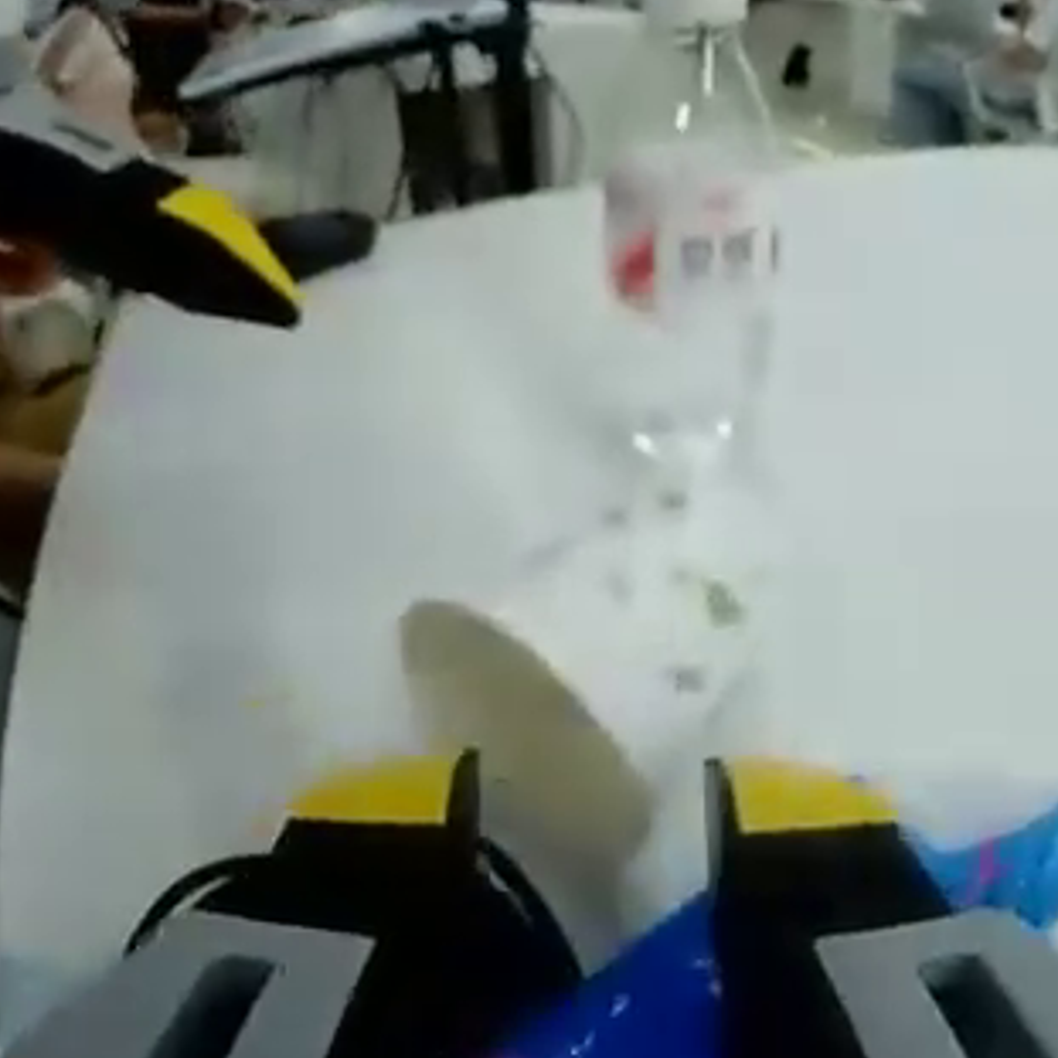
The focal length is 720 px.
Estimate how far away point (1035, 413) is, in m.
0.282
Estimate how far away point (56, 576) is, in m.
0.228
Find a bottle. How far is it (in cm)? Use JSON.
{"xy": [688, 192], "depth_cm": 20.6}
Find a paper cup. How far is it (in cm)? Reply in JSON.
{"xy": [583, 675], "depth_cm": 12.2}
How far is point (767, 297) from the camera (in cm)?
23.4
